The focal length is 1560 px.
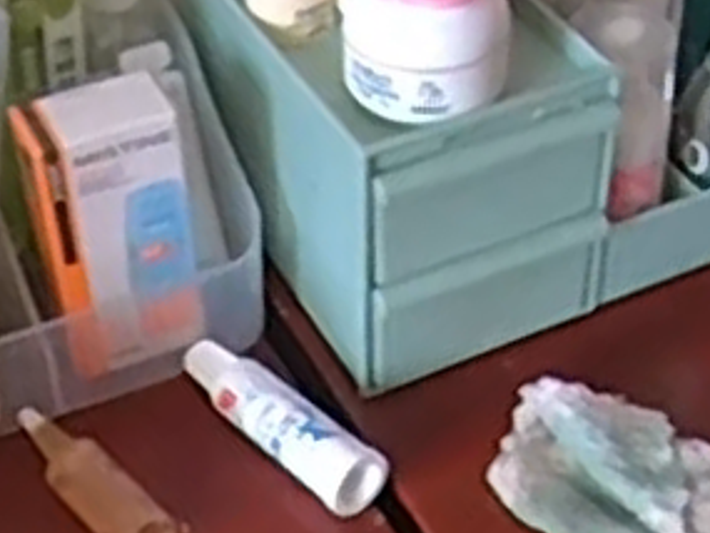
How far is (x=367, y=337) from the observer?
1.914ft

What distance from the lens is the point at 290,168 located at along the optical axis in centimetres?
60.8

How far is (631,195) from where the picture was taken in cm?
61.9

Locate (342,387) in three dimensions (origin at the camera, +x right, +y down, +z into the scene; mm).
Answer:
(-5, 47, 612)

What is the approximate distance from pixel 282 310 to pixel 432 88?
143mm

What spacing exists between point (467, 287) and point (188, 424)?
0.388 ft

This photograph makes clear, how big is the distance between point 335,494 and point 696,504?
125mm

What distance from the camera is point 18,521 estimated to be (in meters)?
0.553

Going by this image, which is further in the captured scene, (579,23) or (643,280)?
(643,280)

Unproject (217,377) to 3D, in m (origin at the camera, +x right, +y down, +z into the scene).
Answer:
(-0.052, 0.042, 0.593)

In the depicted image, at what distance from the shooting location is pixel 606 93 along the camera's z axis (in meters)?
0.566

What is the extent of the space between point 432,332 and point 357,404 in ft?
0.136

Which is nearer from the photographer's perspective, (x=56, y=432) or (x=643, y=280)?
(x=56, y=432)

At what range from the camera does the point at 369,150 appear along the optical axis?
54.2 cm

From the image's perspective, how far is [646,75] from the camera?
1.985 feet

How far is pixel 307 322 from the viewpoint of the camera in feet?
2.079

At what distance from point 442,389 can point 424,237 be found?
0.246 ft

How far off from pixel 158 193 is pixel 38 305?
0.071m

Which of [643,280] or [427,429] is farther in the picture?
[643,280]

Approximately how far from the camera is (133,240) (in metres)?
0.580

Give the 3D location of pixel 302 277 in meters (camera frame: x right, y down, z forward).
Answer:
(-0.021, 0.004, 0.629)
